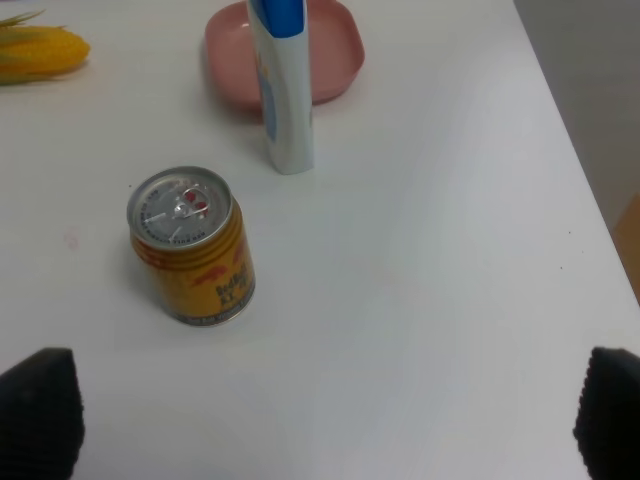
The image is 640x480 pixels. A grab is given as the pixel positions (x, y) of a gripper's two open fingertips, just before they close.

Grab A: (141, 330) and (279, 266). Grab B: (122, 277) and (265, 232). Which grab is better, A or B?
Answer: B

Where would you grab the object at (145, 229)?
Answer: [[120, 263], [258, 218]]

